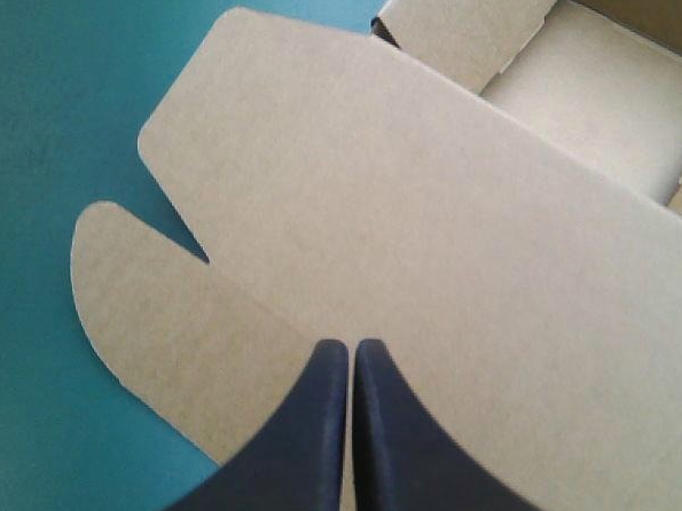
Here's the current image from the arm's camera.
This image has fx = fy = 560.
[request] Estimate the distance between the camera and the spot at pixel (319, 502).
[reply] approximately 6.6 cm
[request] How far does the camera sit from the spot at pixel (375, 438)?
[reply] approximately 8.5 cm
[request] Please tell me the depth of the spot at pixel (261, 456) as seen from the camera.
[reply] approximately 7.8 cm
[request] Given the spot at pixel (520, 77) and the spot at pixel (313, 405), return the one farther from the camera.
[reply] the spot at pixel (520, 77)
